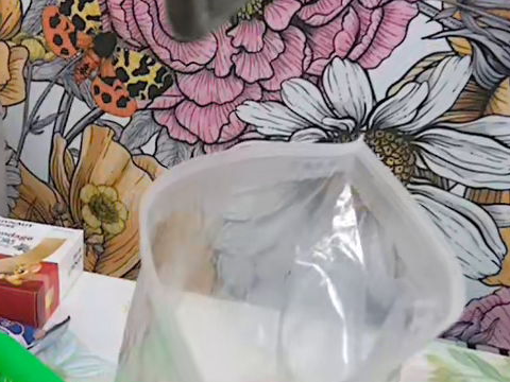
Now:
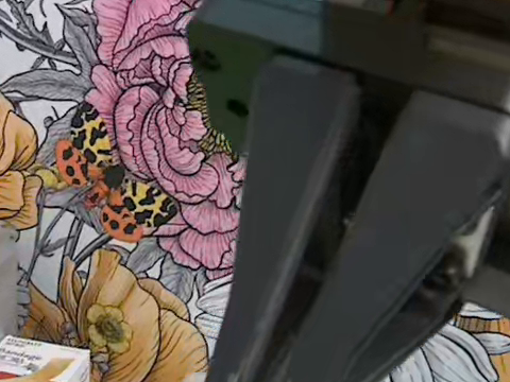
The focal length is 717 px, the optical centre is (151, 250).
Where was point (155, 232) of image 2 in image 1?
[150, 105]
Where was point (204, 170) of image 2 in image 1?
[201, 35]
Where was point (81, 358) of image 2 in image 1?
[74, 238]
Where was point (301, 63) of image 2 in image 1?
moved
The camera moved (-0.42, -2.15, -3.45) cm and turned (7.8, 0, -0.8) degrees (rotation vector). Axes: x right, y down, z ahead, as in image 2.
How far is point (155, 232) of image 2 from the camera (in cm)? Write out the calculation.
Same point in image 1: (150, 105)
Lens distortion: small, but non-square pixels can throw off triangulation
Depth by eye ≈ 81.7 cm
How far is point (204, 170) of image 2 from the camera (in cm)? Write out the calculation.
Same point in image 1: (201, 35)
Lens distortion: small, but non-square pixels can throw off triangulation
Depth by eye ≈ 77.9 cm
